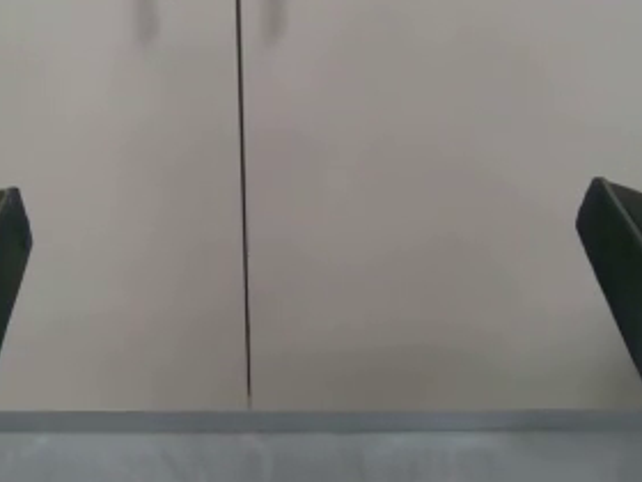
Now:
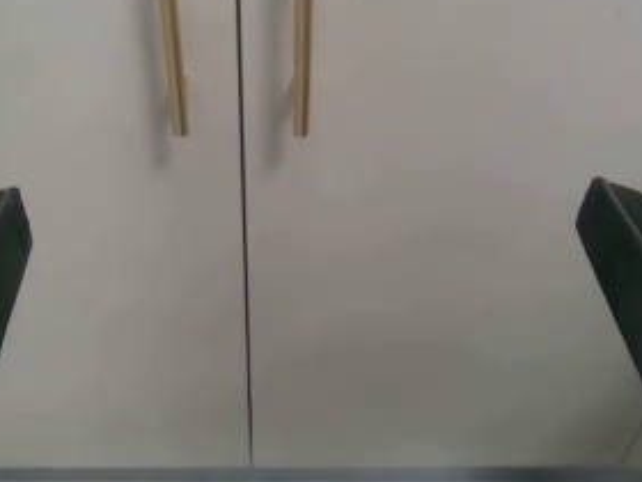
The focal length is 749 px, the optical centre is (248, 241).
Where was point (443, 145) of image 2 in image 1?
[465, 10]
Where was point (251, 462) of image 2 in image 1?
[249, 406]
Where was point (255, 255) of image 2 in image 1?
[253, 150]
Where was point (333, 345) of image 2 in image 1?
[340, 263]
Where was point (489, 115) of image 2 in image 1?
out of view
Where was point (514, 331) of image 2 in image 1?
[540, 247]
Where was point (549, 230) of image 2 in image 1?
[581, 120]
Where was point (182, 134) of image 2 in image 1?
out of view
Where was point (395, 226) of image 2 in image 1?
[410, 113]
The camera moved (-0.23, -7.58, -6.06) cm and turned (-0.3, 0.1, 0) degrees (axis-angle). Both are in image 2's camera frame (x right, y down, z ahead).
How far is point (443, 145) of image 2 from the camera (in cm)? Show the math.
Match in image 1: (465, 10)
Lens distortion: small
With the camera's turn undone = (465, 10) rotated by (0.3, -0.1, 0) degrees = (464, 6)
Shift in y = 6 − 145 = -139 px
Pixels from centre = 6 − 241 = -235 px
Depth = (focal length × move down − pixels from centre × move ahead) ÷ shift = (749 × (-7.58) − (-235) × (-6.06)) ÷ (-139) = (-5677.42 − 1424.1) ÷ (-139) = -7101.52 ÷ (-139) = 51.1 cm
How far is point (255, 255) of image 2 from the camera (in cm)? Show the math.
Match in image 1: (253, 150)
Lens distortion: small
With the camera's turn undone = (253, 150) rotated by (0.3, -0.1, 0) degrees = (252, 146)
Shift in y = 146 − 255 = -109 px
Pixels from centre = 146 − 241 = -95 px
Depth = (focal length × move down − pixels from centre × move ahead) ÷ shift = (749 × (-7.58) − (-95) × (-6.06)) ÷ (-109) = (-5677.42 − 575.7) ÷ (-109) = -6253.12 ÷ (-109) = 57.4 cm
